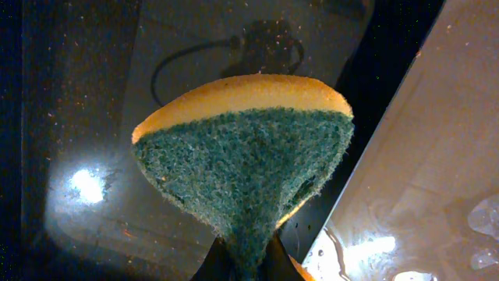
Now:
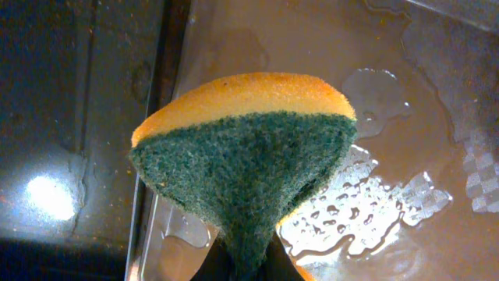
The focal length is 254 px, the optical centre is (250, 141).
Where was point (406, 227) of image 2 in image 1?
out of view
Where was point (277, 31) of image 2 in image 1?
[470, 85]
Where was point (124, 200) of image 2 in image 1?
hidden
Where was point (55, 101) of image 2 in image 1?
hidden
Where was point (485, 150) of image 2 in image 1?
out of view
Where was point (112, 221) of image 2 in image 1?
hidden
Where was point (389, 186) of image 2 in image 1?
out of view
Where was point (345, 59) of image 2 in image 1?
out of view
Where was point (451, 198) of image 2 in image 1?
out of view
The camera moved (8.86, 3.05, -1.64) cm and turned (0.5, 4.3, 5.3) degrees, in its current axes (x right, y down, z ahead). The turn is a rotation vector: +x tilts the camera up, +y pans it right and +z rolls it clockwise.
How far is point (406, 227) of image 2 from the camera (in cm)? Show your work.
Match in image 1: out of view, so can't triangulate
Estimated depth ≈ 21.9 cm
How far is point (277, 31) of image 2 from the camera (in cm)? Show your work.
Match in image 1: (470, 85)
Lens distortion: small
Corrected for the turn = (470, 85) rotated by (-0.5, -4.3, -5.3) degrees = (433, 72)
Shift in x = 433 − 277 = 156 px
Pixels from centre = 433 − 250 = 183 px
Depth = (focal length × move right − pixels from centre × move ahead) / shift = (254 × 8.86 − 183 × (-1.64)) / 156 = (2250.44 − (-300.12)) / 156 = 2550.56 / 156 = 16.3 cm
